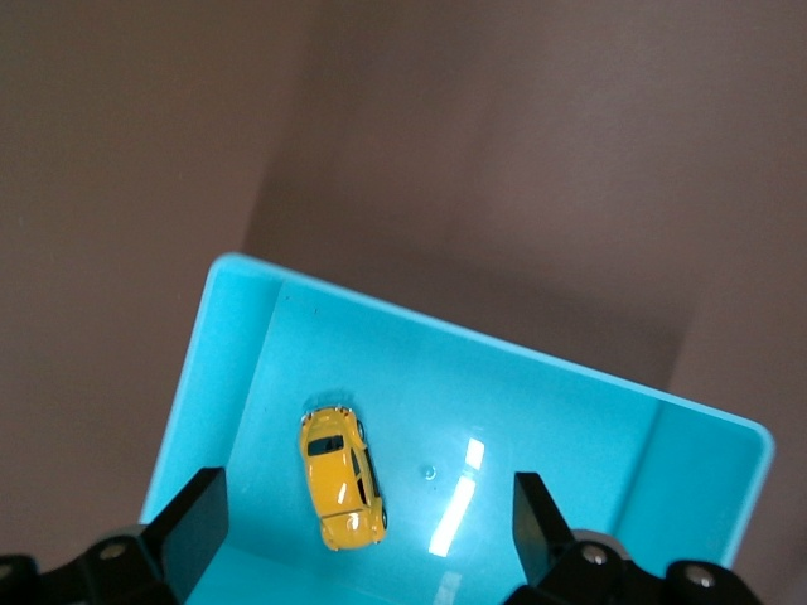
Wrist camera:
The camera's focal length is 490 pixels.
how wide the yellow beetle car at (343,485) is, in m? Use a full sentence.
To grasp the yellow beetle car at (343,485), the gripper must open about 0.048 m.
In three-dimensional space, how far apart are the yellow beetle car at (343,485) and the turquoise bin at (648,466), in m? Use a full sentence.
Between the yellow beetle car at (343,485) and the turquoise bin at (648,466), the distance is 0.218 m.
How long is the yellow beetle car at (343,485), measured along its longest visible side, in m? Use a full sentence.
Measured end to end, the yellow beetle car at (343,485) is approximately 0.104 m.
